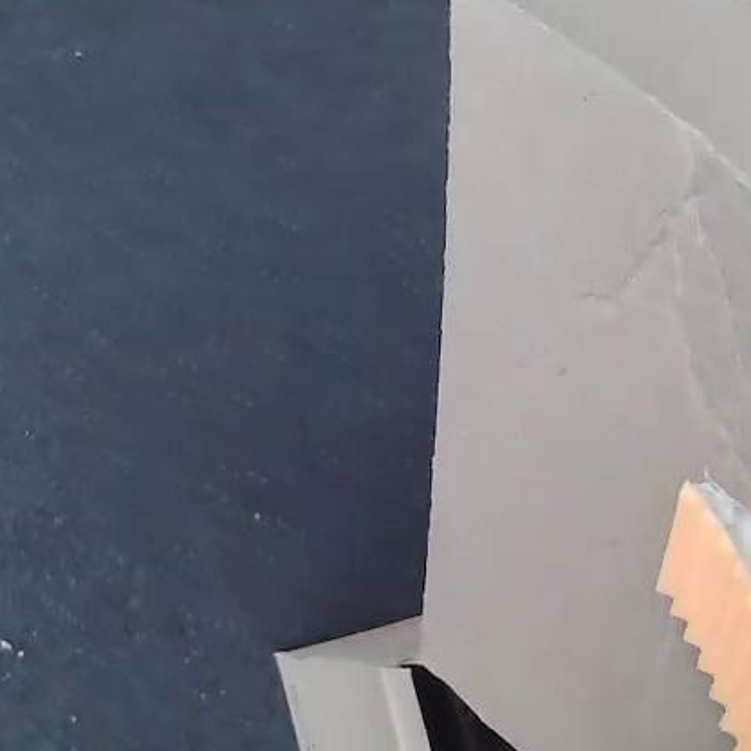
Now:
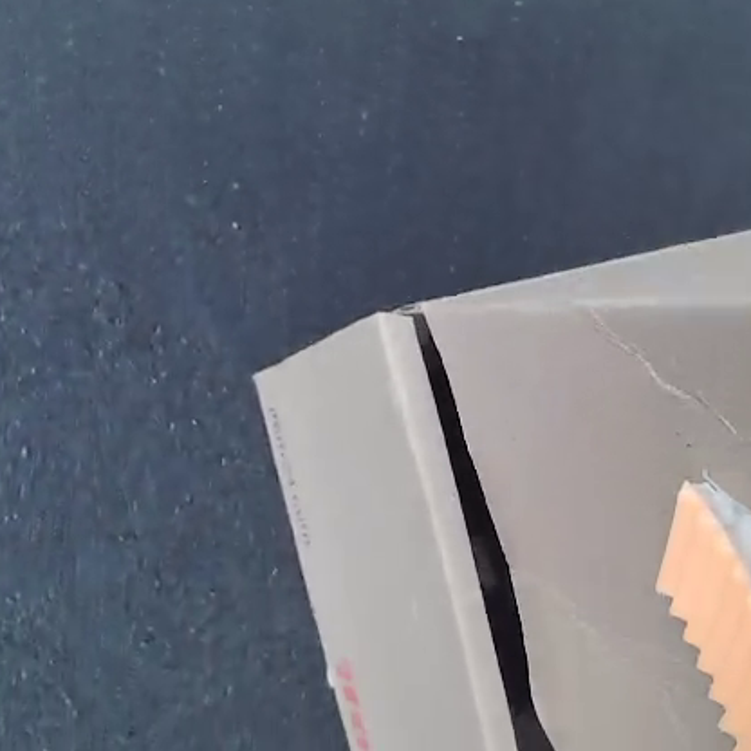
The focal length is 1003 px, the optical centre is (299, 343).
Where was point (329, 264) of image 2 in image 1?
[342, 549]
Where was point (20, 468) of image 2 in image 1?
[77, 734]
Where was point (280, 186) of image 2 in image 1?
[297, 481]
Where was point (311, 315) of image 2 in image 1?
[327, 596]
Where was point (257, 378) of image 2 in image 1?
[280, 654]
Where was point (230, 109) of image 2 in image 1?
[249, 409]
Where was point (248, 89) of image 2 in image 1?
[265, 388]
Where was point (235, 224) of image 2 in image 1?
[257, 515]
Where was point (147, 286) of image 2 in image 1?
[181, 577]
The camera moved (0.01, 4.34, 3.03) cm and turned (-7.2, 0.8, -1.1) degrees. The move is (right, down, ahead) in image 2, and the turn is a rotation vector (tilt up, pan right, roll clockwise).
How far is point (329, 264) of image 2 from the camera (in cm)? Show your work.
Match in image 1: (342, 549)
Lens distortion: small
Corrected for the turn = (342, 549) rotated by (7.2, -0.8, 1.1) degrees = (325, 421)
Shift in y = 421 - 264 = 157 px
Pixels from centre = 421 - 343 = 78 px
Depth = (focal length * move down - pixels from centre * move ahead) / shift = (1003 * 4.34 - 78 * 3.03) / 157 = (4353.02 - 236.34) / 157 = 4116.68 / 157 = 26.2 cm
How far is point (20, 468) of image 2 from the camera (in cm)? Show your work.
Match in image 1: (77, 734)
Lens distortion: too large to triangulate
Estimated depth ≈ 22.2 cm
